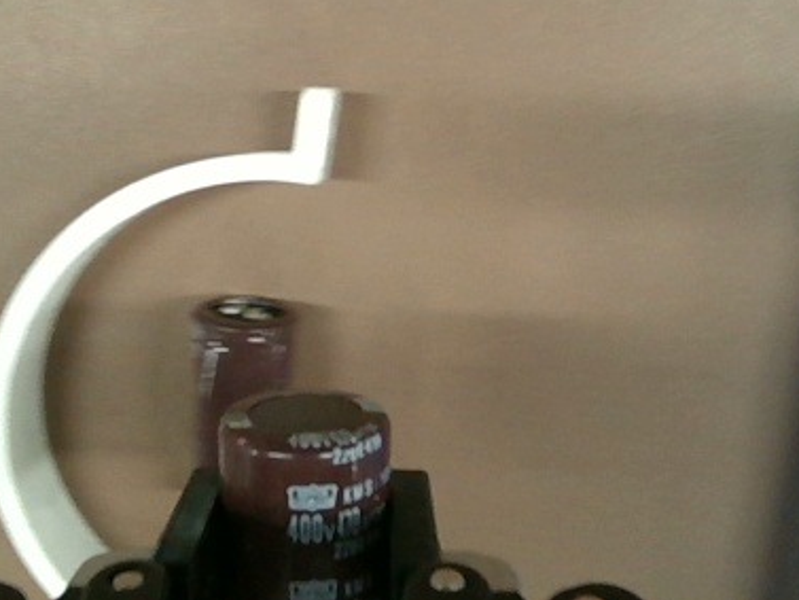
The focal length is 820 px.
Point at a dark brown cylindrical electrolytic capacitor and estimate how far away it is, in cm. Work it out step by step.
Pixel: (240, 331)
Edge pixels: (195, 382), (288, 379)
Span in the image = sqrt((288 - 195)**2 + (382 - 379)**2) = 93 px
Real span ~ 2.6 cm
Depth = focal length * real span / span in the image = 820 * 2.6 / 93 = 22.9 cm
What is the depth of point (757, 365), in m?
0.245
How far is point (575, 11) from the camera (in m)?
0.228
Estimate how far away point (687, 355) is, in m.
0.246
